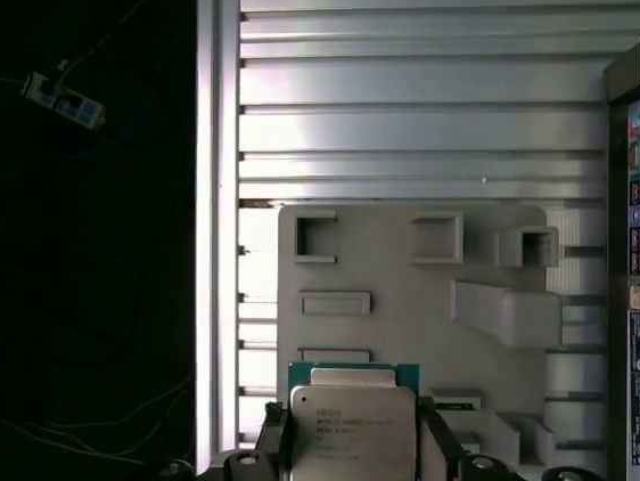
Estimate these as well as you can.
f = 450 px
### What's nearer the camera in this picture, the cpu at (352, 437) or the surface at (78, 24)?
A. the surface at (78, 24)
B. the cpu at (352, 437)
B.

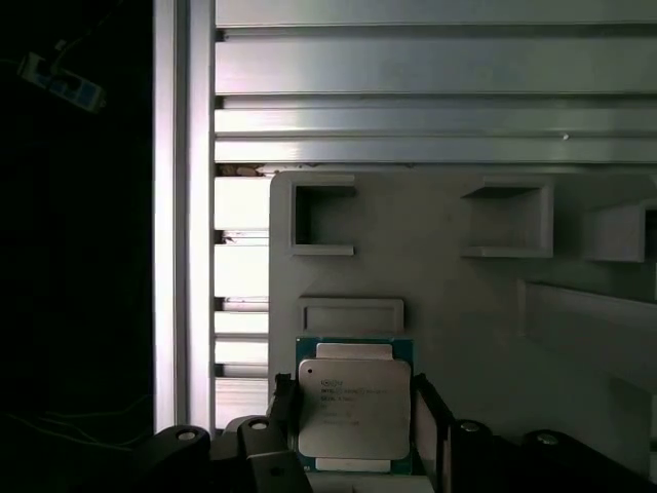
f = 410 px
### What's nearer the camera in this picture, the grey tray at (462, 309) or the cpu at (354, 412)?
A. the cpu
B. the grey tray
A.

